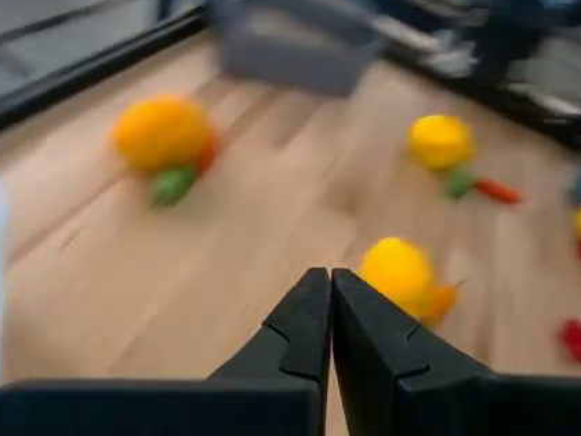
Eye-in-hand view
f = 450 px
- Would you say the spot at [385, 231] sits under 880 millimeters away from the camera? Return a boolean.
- True
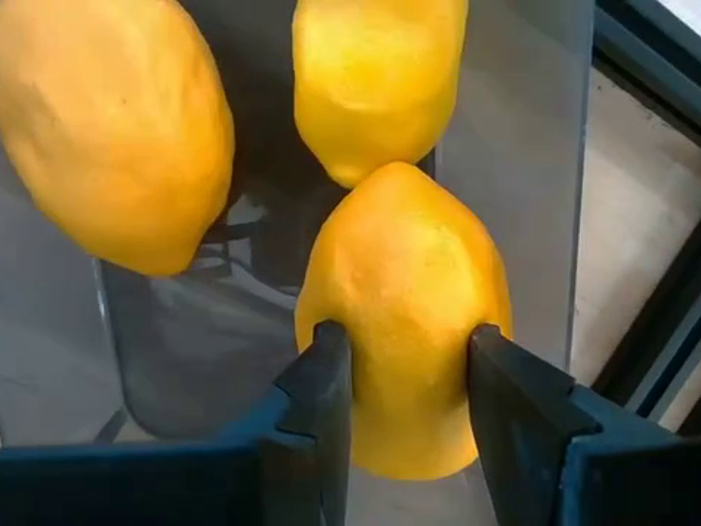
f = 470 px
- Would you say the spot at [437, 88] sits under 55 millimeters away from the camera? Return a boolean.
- False
